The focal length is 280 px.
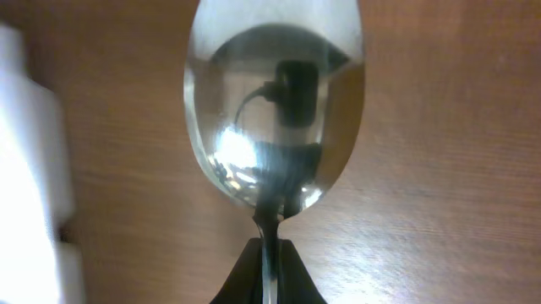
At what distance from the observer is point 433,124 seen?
0.493 ft

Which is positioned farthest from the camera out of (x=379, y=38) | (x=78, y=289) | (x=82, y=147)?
(x=78, y=289)

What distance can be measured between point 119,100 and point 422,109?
168 millimetres

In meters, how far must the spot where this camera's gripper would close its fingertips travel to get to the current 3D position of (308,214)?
0.08

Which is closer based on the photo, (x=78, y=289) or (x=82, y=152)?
(x=82, y=152)

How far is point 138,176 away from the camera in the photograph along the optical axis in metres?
0.17

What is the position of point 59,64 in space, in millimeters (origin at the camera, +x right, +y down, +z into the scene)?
(-115, -48, 149)

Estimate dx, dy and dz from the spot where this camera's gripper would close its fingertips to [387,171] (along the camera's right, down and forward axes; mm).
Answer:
(69, -23, 64)

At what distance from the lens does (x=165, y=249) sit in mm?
178

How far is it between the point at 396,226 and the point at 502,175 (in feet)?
0.22

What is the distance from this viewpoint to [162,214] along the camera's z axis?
171 mm

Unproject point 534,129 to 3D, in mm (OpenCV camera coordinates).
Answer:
(146, -12, 149)

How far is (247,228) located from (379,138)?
9.6 centimetres

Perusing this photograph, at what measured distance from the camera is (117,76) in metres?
0.15

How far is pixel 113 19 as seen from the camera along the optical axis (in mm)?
142

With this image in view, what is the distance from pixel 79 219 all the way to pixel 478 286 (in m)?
0.26

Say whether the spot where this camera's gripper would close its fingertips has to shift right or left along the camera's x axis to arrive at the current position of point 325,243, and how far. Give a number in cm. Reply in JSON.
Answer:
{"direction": "right", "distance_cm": 3.7}

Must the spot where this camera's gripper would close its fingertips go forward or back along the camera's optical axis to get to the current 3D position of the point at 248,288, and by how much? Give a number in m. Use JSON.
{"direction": "back", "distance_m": 0.034}

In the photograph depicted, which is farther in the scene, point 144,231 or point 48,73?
point 144,231

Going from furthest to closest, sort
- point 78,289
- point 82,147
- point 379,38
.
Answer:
1. point 78,289
2. point 82,147
3. point 379,38

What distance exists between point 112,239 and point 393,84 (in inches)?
7.68

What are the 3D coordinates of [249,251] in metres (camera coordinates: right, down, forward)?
(-0.005, 0.029, 0.080)

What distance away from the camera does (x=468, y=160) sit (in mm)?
155

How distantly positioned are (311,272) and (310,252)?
0.01 metres

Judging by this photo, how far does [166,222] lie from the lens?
17.3 cm

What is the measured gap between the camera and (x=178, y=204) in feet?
0.55

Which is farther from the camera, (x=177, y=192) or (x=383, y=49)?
(x=177, y=192)
